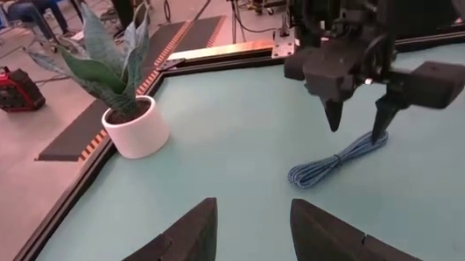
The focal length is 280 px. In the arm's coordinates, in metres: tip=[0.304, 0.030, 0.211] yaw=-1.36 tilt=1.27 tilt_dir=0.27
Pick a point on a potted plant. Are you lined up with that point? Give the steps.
Potted plant: at (102, 67)
Going straight down, the gripper lands: below the image
Gap right in the image ≈ -0.200 m
Gap up in the image ≈ 0.329 m
Image right, in the arm's axes = (cos(yaw), sin(yaw)) = (cos(-1.36), sin(-1.36)) = (0.209, -0.978)
Image up, in the arm's axes = (-sin(yaw), cos(yaw)) = (0.978, 0.209)
Move = gap right × image right + gap up × image up = -0.200 × (0.209, -0.978) + 0.329 × (0.978, 0.209) = (0.280, 0.264) m
Target = tip + move = (0.304, 0.030) + (0.280, 0.264) = (0.584, 0.294) m
Length of the move = √(0.280² + 0.264²) = 0.385 m
Lined up (within 0.02 m)? 0.385 ≥ 0.02, so no
